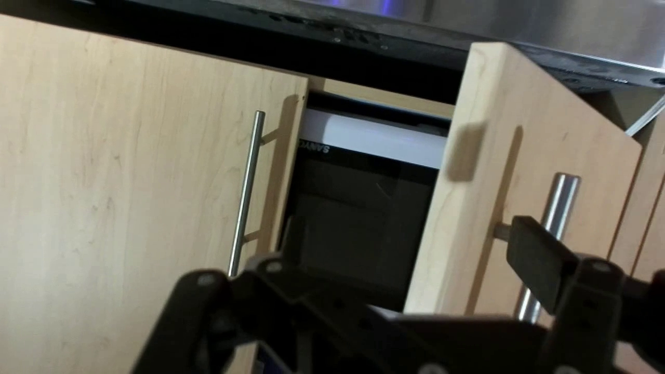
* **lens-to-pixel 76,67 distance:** 46.8 cm
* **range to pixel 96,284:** 50.7 cm
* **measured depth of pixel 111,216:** 49.2 cm
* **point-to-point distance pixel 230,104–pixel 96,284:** 30.3 cm
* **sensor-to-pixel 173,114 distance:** 46.9 cm
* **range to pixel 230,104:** 46.4 cm
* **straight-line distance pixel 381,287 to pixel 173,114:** 34.9 cm
